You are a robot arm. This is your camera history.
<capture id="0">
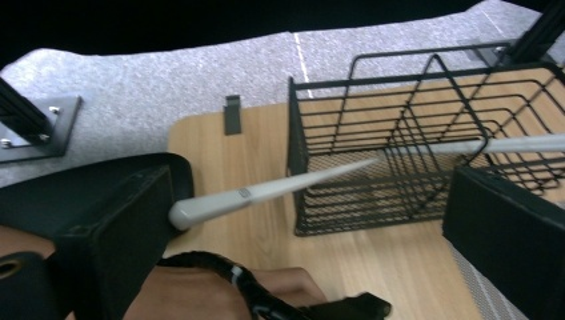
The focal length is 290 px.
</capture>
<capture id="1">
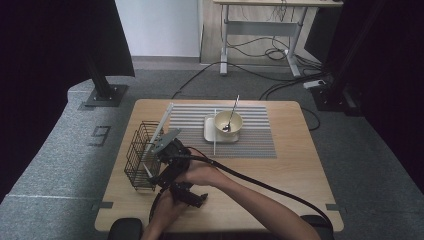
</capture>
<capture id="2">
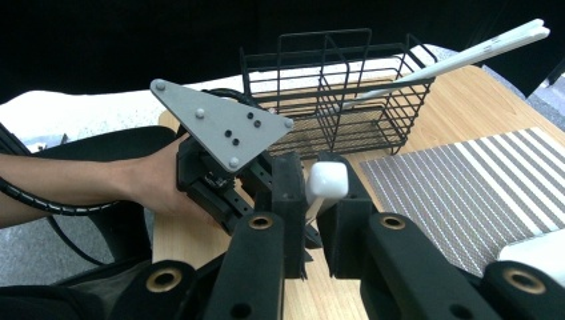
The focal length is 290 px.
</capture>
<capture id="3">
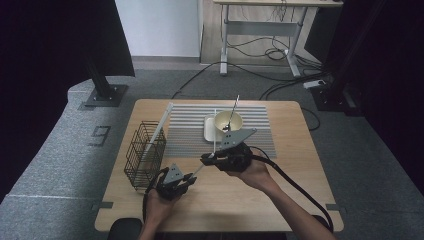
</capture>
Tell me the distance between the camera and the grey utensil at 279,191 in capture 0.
5.1 inches
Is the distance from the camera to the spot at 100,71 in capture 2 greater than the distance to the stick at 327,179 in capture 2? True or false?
true
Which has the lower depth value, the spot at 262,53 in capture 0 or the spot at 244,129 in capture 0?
the spot at 244,129 in capture 0
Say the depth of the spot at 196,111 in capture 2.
6.7 inches
